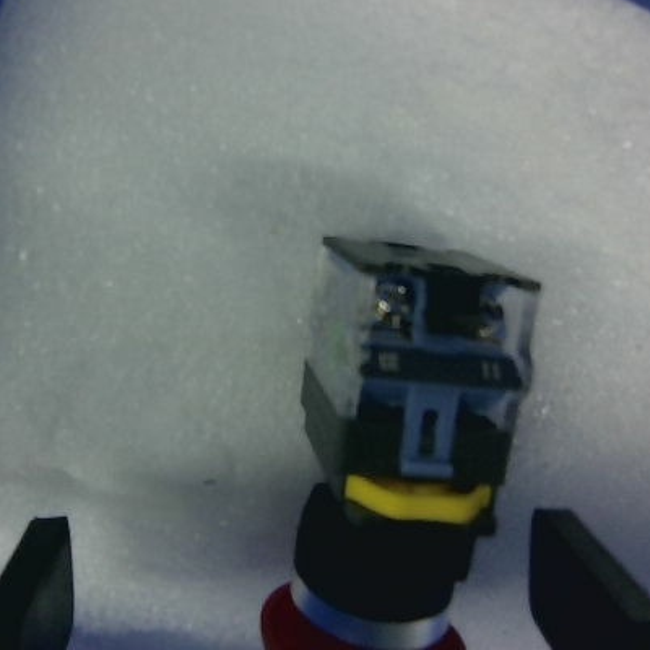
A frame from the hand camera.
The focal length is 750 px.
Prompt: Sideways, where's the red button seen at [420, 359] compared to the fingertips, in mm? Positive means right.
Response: 17

